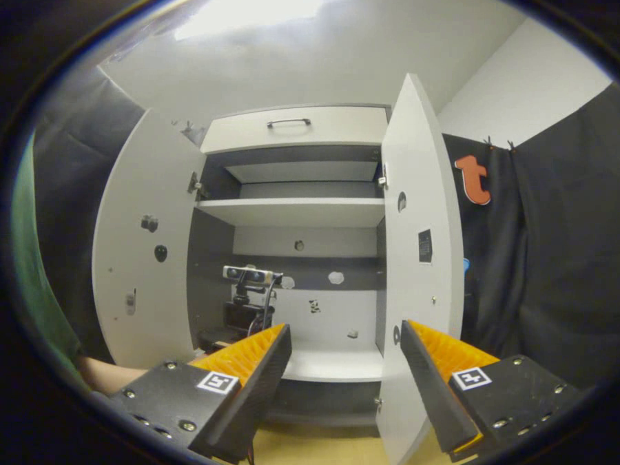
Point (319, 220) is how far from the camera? 64.8 cm
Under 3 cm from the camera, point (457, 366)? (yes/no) No
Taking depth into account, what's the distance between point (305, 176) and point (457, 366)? 71.1 cm
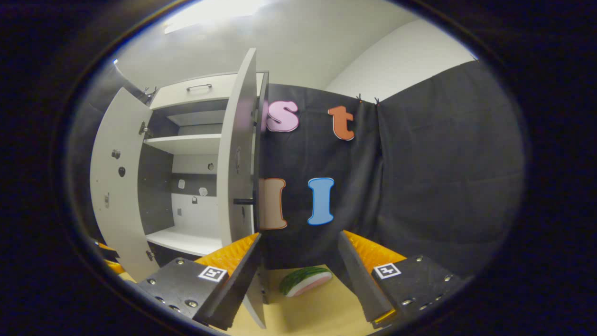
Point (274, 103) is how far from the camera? 83.3 cm
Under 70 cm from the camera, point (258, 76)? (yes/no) Yes
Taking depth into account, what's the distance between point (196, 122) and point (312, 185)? 74.0 cm
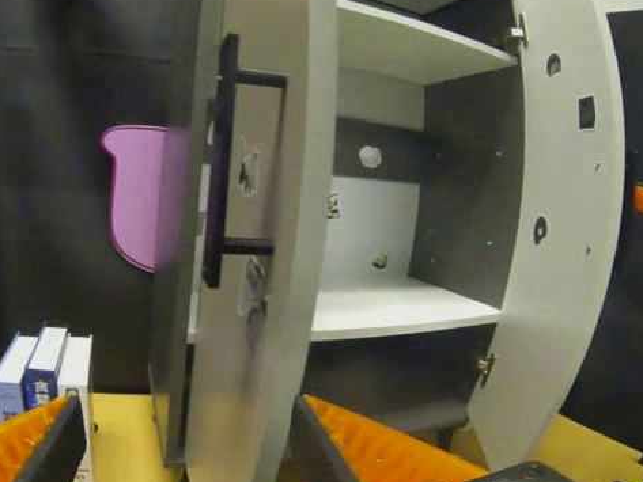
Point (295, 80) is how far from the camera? 19.2 cm
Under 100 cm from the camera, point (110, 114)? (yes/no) Yes
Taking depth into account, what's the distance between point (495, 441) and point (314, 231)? 60.4 cm
